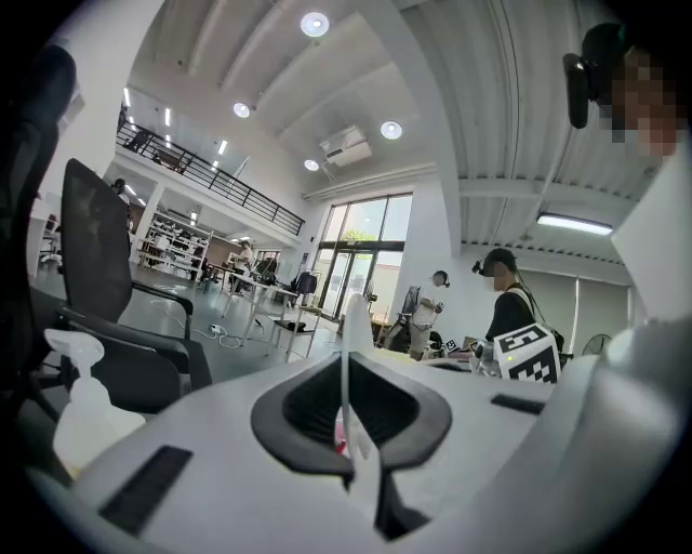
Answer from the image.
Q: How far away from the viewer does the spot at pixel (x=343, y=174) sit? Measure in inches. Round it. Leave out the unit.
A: 223
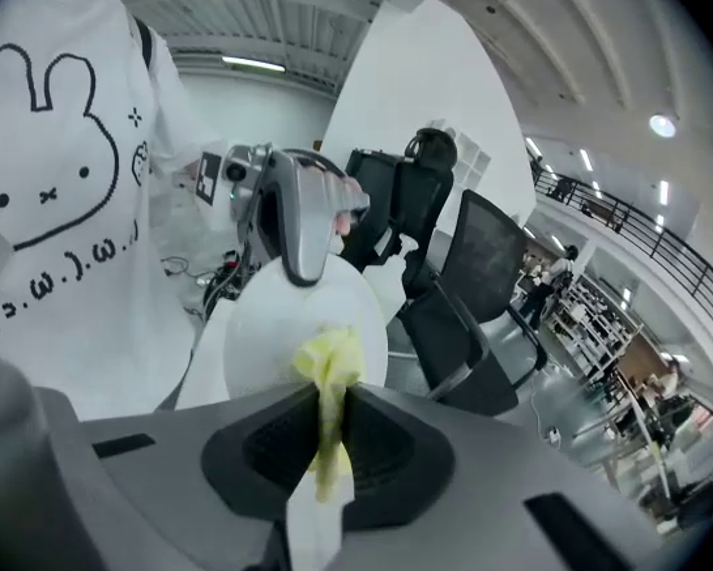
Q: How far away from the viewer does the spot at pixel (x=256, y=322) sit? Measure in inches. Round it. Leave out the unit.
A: 4
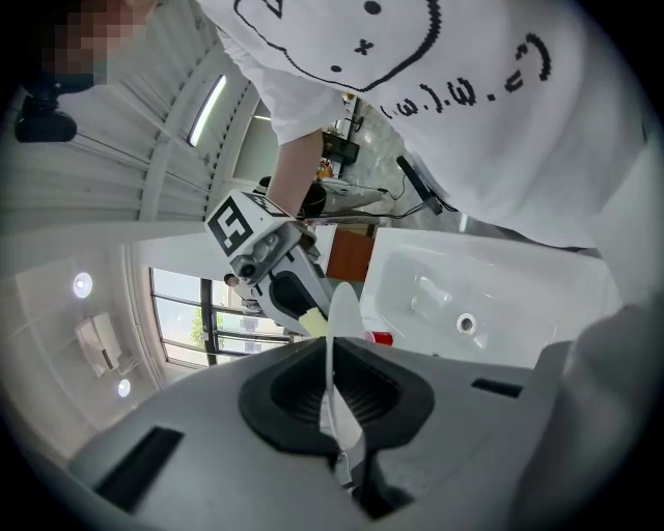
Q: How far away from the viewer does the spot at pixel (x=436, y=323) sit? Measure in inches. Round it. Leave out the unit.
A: 16
